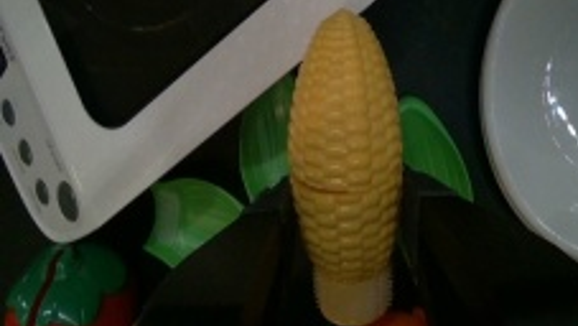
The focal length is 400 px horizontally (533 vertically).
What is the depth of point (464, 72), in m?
0.171
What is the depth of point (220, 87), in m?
0.156
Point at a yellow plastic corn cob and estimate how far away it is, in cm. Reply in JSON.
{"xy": [345, 126], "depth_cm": 11.4}
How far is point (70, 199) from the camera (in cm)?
16.7
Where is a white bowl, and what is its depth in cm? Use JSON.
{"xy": [566, 103], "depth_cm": 16.4}
